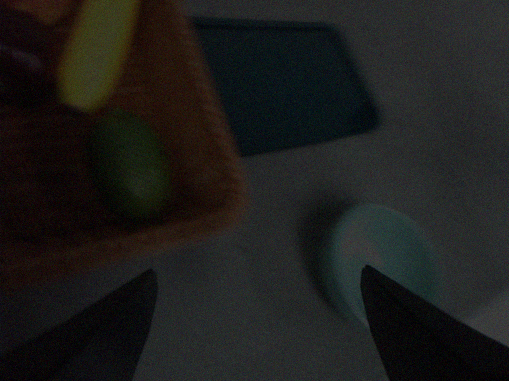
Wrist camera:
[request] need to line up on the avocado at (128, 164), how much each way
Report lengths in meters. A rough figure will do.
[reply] left: 0.09 meters, up: 0.00 meters
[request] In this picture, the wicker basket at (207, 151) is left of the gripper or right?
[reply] left
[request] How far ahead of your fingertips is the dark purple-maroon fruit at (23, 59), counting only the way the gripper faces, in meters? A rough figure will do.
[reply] 0.15 meters
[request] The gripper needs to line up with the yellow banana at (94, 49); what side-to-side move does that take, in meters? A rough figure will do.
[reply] left: 0.13 meters
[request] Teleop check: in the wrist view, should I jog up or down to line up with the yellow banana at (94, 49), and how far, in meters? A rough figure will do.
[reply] up: 0.08 meters
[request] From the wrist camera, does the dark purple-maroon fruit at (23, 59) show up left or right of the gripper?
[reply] left
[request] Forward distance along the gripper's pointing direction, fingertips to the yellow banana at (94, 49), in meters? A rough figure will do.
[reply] 0.20 meters
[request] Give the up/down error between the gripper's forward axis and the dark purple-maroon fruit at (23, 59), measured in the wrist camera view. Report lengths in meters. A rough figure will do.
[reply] up: 0.07 meters
